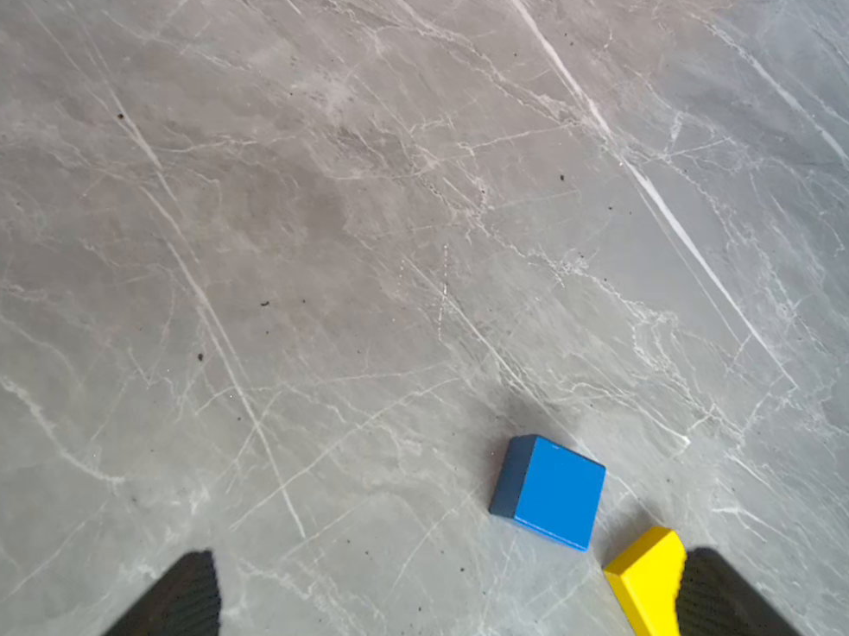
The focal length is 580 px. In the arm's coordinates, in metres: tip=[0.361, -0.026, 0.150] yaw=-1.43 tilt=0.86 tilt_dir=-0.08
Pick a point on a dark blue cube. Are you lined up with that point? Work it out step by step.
Dark blue cube: pixel (549, 488)
Going straight down, the gripper lands at: (354, 532)
Gap right in the image ≈ 0.067 m
Gap up in the image ≈ 0.014 m
Image right, in the arm's axes = (cos(yaw), sin(yaw)) = (cos(-1.43), sin(-1.43)) = (0.140, -0.990)
Image up, in the arm's axes = (-sin(yaw), cos(yaw)) = (0.990, 0.140)
Move = gap right × image right + gap up × image up = 0.067 × (0.140, -0.990) + 0.014 × (0.990, 0.140) = (0.023, -0.064) m
Goal = tip + move = (0.361, -0.026) + (0.023, -0.064) = (0.384, -0.090) m
Distance to move = √(0.023² + (-0.064)²) = 0.068 m
Lined up (within 0.02 m)? 0.068 ≥ 0.02, so no
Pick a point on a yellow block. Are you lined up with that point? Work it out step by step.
Yellow block: pixel (647, 570)
Going straight down, the gripper lands at: (354, 532)
Gap right in the image ≈ 0.112 m
Gap up in the image ≈ -0.014 m
Image right, in the arm's axes = (cos(yaw), sin(yaw)) = (cos(-1.43), sin(-1.43)) = (0.140, -0.990)
Image up, in the arm's axes = (-sin(yaw), cos(yaw)) = (0.990, 0.140)
Move = gap right × image right + gap up × image up = 0.112 × (0.140, -0.990) + (-0.014) × (0.990, 0.140) = (0.002, -0.113) m
Goal = tip + move = (0.361, -0.026) + (0.002, -0.113) = (0.363, -0.139) m
Distance to move = √(0.002² + (-0.113)²) = 0.113 m
Lined up (within 0.02 m)? 0.113 ≥ 0.02, so no
